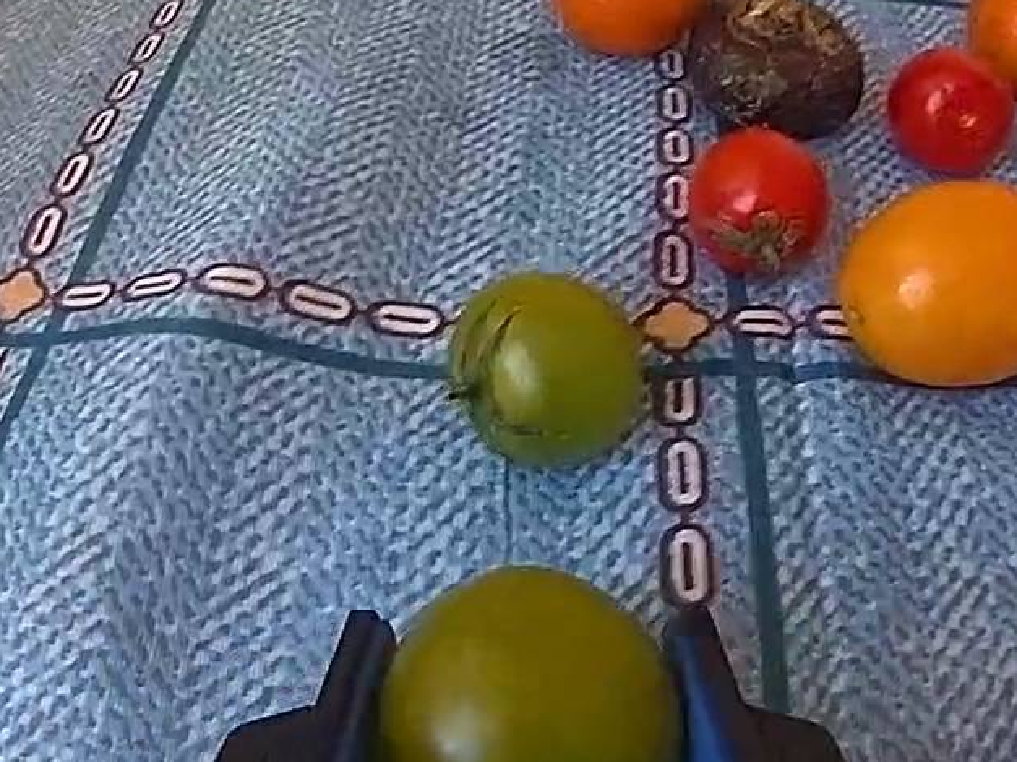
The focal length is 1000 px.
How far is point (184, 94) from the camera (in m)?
0.212
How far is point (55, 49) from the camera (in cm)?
22.9
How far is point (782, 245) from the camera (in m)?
0.171
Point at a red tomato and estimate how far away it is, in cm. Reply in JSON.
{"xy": [759, 187], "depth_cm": 17.1}
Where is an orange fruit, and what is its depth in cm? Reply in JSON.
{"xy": [965, 282], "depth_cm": 15.1}
